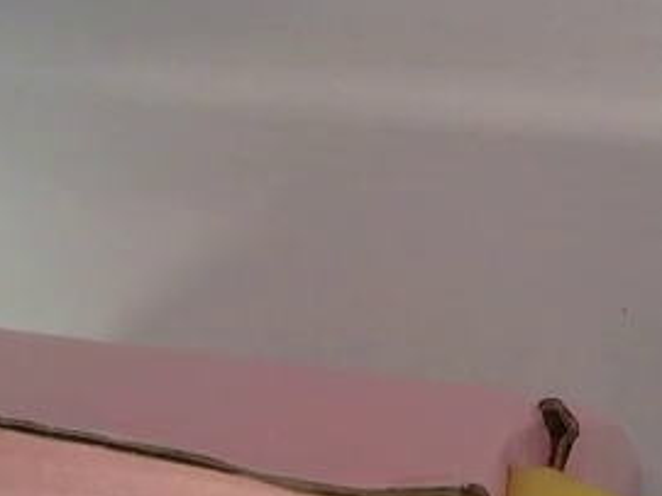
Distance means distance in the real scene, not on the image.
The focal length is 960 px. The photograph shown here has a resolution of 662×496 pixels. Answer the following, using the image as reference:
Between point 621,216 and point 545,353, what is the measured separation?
0.119 ft

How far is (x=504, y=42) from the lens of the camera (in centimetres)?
24.5

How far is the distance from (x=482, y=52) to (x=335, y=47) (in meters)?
0.045

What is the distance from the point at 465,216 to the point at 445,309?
2.4 centimetres

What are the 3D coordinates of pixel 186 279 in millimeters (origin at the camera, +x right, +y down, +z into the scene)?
(-38, 8, 269)

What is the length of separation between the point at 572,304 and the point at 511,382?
2.2cm

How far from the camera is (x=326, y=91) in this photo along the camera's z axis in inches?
10.53

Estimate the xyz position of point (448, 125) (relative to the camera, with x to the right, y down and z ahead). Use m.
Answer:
(0.030, -0.032, 0.246)

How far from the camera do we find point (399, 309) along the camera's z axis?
23.6 cm

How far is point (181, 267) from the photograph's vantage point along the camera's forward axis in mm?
271

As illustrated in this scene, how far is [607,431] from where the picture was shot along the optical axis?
202 millimetres

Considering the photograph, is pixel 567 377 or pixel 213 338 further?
pixel 213 338

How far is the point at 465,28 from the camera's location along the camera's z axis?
25.3 centimetres

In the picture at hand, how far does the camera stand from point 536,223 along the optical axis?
8.89 inches

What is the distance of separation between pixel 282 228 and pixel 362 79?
0.152ft

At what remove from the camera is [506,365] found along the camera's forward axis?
0.718ft

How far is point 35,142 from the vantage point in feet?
1.029

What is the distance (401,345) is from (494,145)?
55 mm

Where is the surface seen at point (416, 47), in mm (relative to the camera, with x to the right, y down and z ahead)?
(23, -55, 258)
